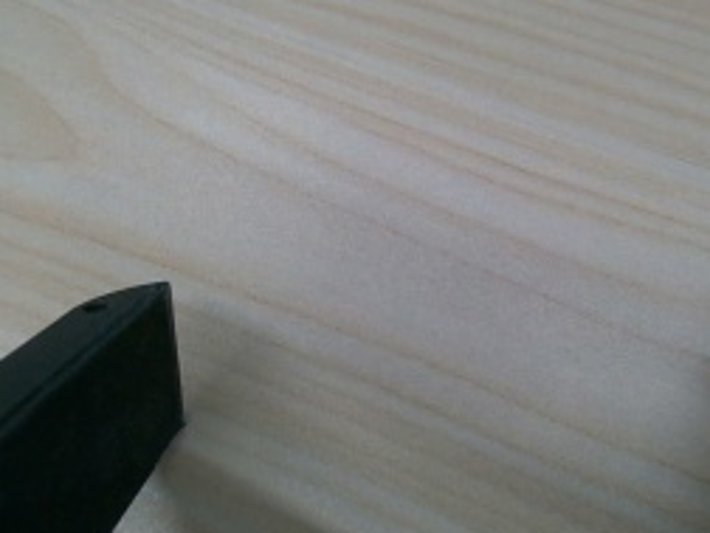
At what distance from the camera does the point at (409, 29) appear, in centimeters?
Roughly 13.8 centimeters
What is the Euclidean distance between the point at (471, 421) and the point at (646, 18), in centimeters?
Roughly 10.0 centimeters
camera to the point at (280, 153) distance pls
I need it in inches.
Roughly 5.0 inches
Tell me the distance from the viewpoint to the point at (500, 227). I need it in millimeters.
Roughly 117 millimeters
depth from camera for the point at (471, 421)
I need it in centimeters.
Roughly 10.3 centimeters
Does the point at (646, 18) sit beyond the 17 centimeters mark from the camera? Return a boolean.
False
